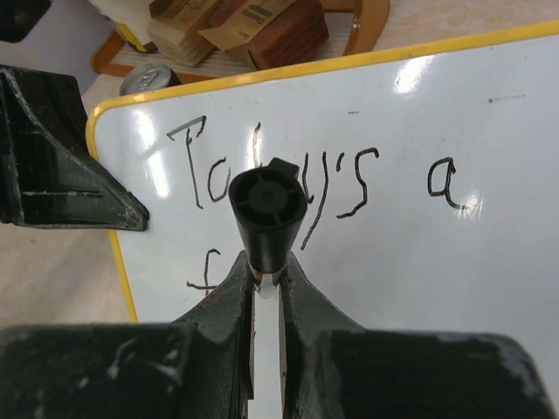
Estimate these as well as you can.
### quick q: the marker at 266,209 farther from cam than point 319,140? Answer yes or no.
no

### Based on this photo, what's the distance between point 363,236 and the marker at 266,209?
5.1 inches

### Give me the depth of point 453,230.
7.0 inches

